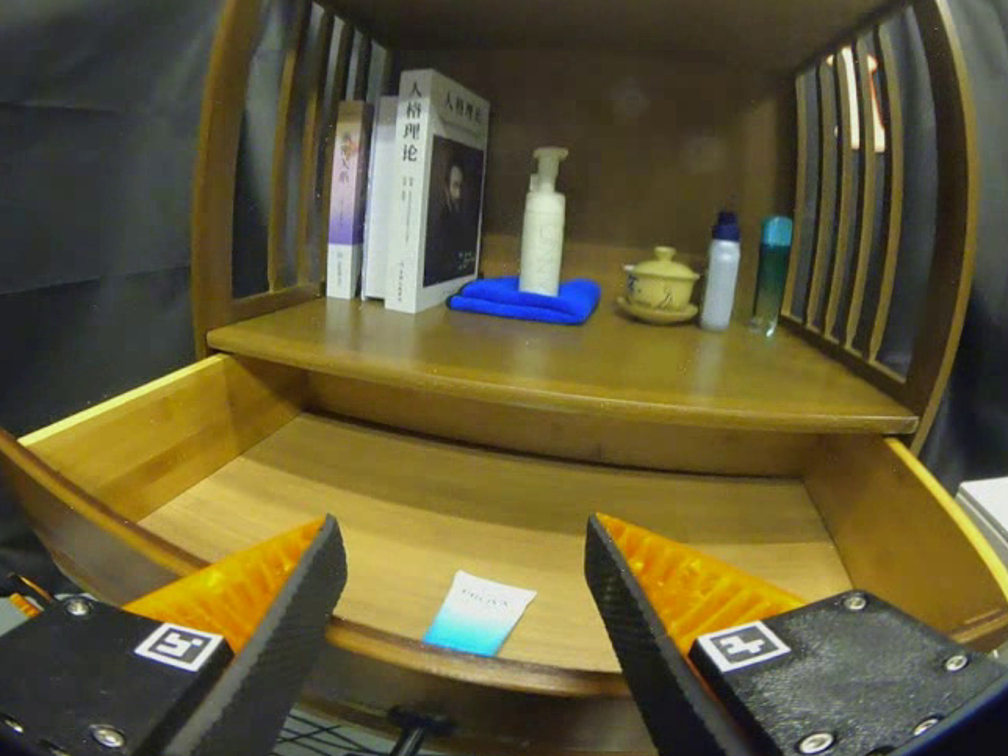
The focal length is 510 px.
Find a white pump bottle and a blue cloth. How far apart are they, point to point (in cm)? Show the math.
White pump bottle: pixel (545, 204), depth: about 52.9 cm
Blue cloth: pixel (489, 298), depth: about 51.0 cm
Difference across the image: about 13.0 cm
Depth difference = 52.9 - 51.0 = 1.9 cm
Total distance = sqrt(difference across the image^2 + depth difference^2) = sqrt(13.0^2 + 1.9^2) = 13.1 cm
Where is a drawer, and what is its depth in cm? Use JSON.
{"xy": [210, 457], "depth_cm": 34.4}
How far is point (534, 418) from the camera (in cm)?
42.3
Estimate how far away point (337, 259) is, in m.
0.53
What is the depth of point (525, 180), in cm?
63.3
